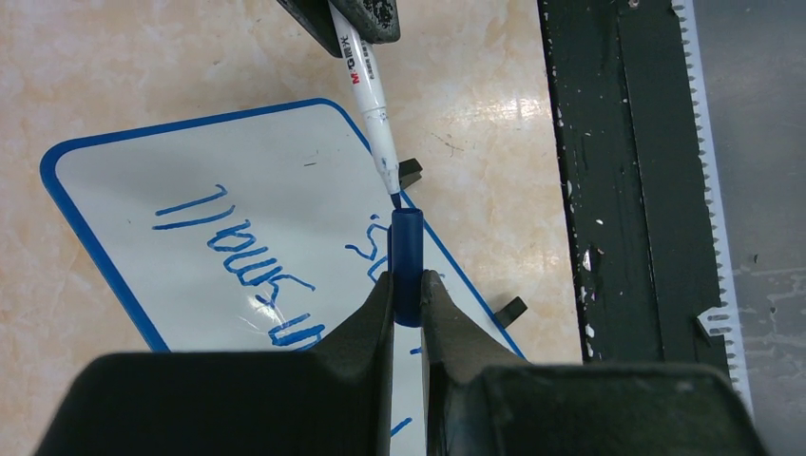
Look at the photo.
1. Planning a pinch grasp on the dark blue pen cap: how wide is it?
0.011 metres
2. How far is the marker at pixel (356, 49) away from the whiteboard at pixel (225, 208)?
0.153 metres
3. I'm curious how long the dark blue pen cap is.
0.040 metres
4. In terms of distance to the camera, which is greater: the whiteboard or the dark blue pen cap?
the whiteboard
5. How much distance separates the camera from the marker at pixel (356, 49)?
0.131 metres
